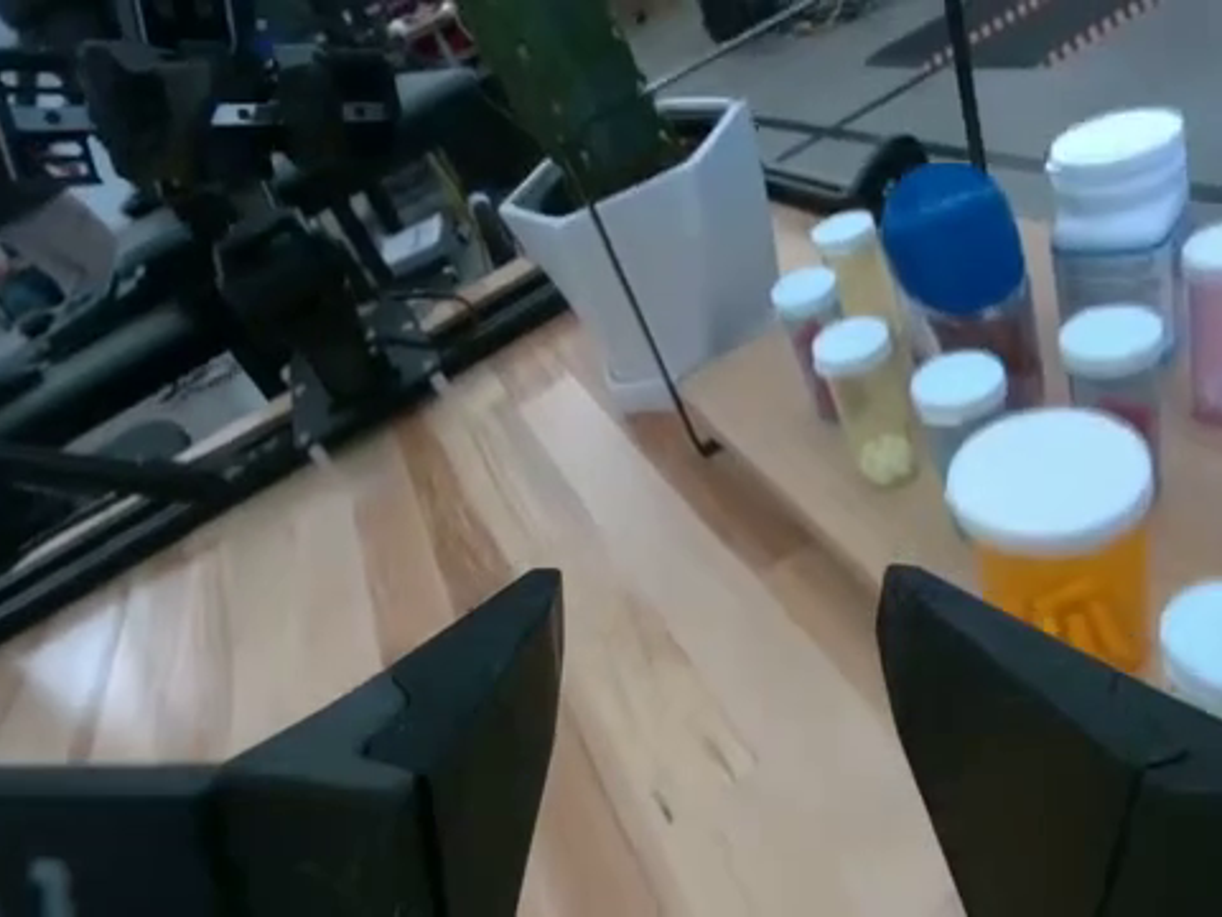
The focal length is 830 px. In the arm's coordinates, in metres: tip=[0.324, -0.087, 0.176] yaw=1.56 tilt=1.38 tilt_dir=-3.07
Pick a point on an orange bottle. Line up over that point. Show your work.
Orange bottle: pixel (1055, 551)
Going straight down, the gripper lands: below the image
Error right in the image ~ 0.058 m
Error up in the image ~ 0.065 m
Image right, in the arm's axes = (cos(yaw), sin(yaw)) = (cos(1.56), sin(1.56)) = (0.011, 1.000)
Image up, in the arm's axes = (-sin(yaw), cos(yaw)) = (-1.000, 0.011)
Move = error right * image right + error up * image up = 0.058 * (0.011, 1.000) + 0.065 * (-1.000, 0.011) = (-0.064, 0.059) m
Target = tip + move = (0.324, -0.087) + (-0.064, 0.059) = (0.260, -0.028) m
Distance to move = sqrt((-0.064)**2 + 0.059**2) = 0.087 m
Already lined up (within 0.02 m)? 0.087 >= 0.02, so no
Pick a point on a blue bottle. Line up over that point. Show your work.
Blue bottle: pixel (950, 235)
Going straight down, the gripper lands: below the image
Error right in the image ~ 0.077 m
Error up in the image ~ 0.180 m
Image right, in the arm's axes = (cos(yaw), sin(yaw)) = (cos(1.56), sin(1.56)) = (0.011, 1.000)
Image up, in the arm's axes = (-sin(yaw), cos(yaw)) = (-1.000, 0.011)
Move = error right * image right + error up * image up = 0.077 * (0.011, 1.000) + 0.180 * (-1.000, 0.011) = (-0.179, 0.079) m
Target = tip + move = (0.324, -0.087) + (-0.179, 0.079) = (0.145, -0.008) m
Distance to move = sqrt((-0.179)**2 + 0.079**2) = 0.196 m
Already lined up (within 0.02 m)? 0.196 >= 0.02, so no
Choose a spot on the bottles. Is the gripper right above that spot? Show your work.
Bottles: pixel (1113, 342)
Going straight down, the gripper lands: below the image
Error right in the image ~ 0.103 m
Error up in the image ~ 0.130 m
Image right, in the arm's axes = (cos(yaw), sin(yaw)) = (cos(1.56), sin(1.56)) = (0.011, 1.000)
Image up, in the arm's axes = (-sin(yaw), cos(yaw)) = (-1.000, 0.011)
Move = error right * image right + error up * image up = 0.103 * (0.011, 1.000) + 0.130 * (-1.000, 0.011) = (-0.129, 0.104) m
Target = tip + move = (0.324, -0.087) + (-0.129, 0.104) = (0.195, 0.017) m
Distance to move = sqrt((-0.129)**2 + 0.104**2) = 0.166 m
Lined up (within 0.02 m)? 0.166 >= 0.02, so no
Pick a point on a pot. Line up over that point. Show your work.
Pot: pixel (675, 230)
Going straight down, the gripper lands: below the image
Error right in the image ~ -0.018 m
Error up in the image ~ 0.334 m
Image right, in the arm's axes = (cos(yaw), sin(yaw)) = (cos(1.56), sin(1.56)) = (0.011, 1.000)
Image up, in the arm's axes = (-sin(yaw), cos(yaw)) = (-1.000, 0.011)
Move = error right * image right + error up * image up = -0.018 * (0.011, 1.000) + 0.334 * (-1.000, 0.011) = (-0.334, -0.014) m
Target = tip + move = (0.324, -0.087) + (-0.334, -0.014) = (-0.010, -0.101) m
Distance to move = sqrt((-0.334)**2 + (-0.014)**2) = 0.334 m
Already lined up (within 0.02 m)? 0.334 >= 0.02, so no
